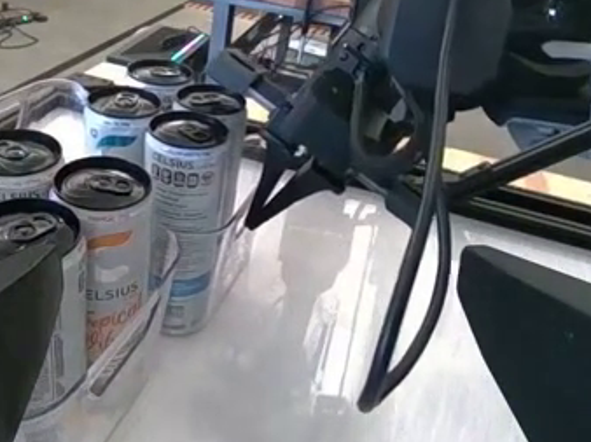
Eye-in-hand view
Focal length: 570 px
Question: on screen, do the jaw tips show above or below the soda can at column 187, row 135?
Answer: below

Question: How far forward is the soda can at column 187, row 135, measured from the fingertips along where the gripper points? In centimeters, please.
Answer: 25.9 cm

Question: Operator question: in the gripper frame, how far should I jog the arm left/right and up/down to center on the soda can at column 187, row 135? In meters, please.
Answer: left 0.030 m, down 0.047 m

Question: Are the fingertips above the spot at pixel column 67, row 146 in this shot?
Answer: no

